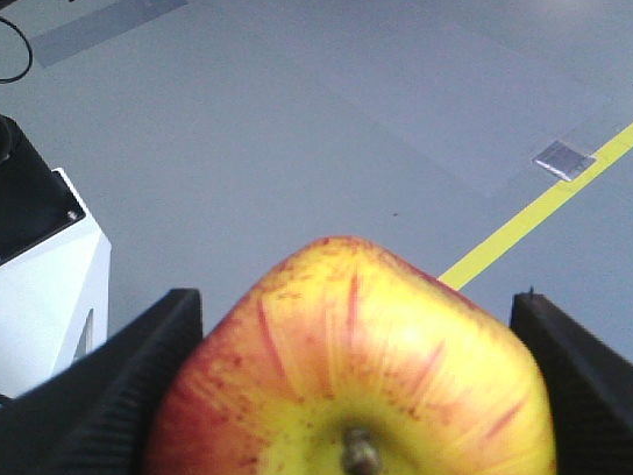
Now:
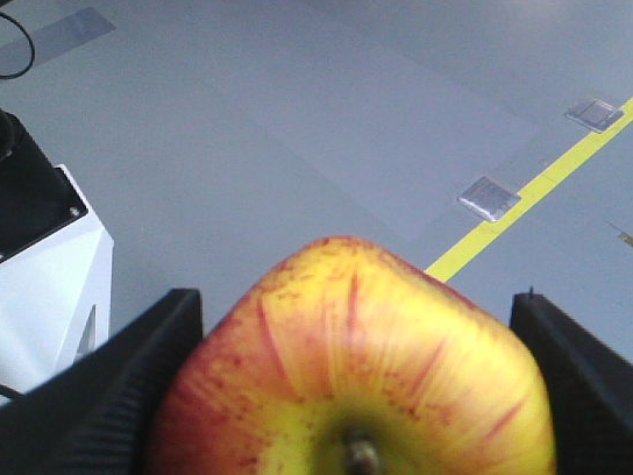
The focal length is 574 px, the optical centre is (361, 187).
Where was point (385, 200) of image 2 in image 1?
[462, 161]
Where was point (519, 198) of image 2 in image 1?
[594, 160]
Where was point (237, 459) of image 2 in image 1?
moved
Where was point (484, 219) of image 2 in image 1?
[560, 178]
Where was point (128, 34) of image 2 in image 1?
[199, 8]
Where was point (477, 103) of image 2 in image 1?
[545, 73]
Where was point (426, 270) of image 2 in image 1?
[506, 223]
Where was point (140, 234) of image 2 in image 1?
[229, 188]
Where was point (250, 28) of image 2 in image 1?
[317, 4]
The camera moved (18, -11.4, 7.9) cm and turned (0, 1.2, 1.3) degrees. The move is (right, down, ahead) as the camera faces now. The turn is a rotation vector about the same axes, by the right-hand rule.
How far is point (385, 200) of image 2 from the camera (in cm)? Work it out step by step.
Match in image 1: (462, 161)
Lens distortion: small
With the camera's turn undone = (462, 161) rotated by (0, -1.2, -1.3) degrees = (449, 159)
Shift in x = 449 - 385 = 64 px
Pixels from centre = 449 - 361 = 88 px
Depth = (focal length · move right - pixels from centre · move ahead) / shift = (574 · 18 - 88 · 7.9) / 64 = (10332 - 695.2) / 64 = 9636.8 / 64 = 150.6 cm
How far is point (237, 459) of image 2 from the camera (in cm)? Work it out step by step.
Match in image 1: it moved, so can't triangulate
Estimated depth ≈ 8.7 cm
